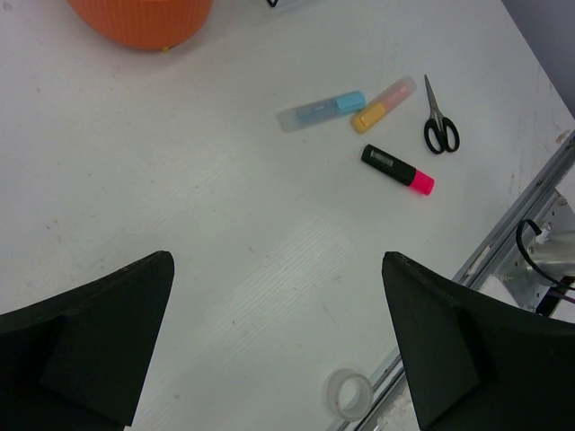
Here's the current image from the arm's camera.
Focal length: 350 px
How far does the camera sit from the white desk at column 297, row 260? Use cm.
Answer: 39.7
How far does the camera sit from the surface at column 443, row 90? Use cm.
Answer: 50.7
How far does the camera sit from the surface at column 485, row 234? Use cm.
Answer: 50.5
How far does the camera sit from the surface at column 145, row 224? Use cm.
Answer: 34.6
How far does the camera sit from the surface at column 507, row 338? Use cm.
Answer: 6.4
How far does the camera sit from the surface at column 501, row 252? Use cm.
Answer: 50.7
